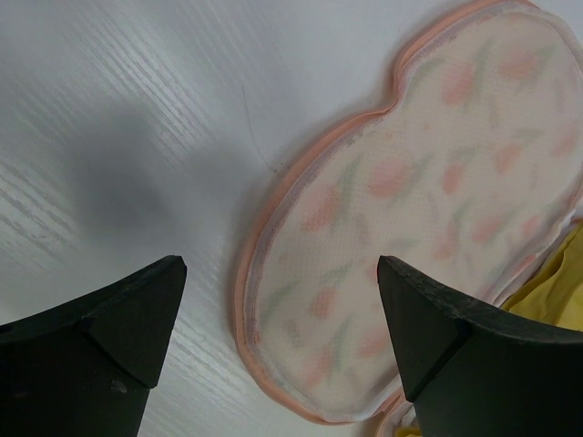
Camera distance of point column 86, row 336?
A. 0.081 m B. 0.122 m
A.

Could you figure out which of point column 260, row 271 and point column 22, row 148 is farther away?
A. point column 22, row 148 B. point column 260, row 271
B.

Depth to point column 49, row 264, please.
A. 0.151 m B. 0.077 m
A.

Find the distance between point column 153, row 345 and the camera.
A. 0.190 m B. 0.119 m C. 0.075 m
B.

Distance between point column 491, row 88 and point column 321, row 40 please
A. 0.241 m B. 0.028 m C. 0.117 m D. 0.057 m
C.

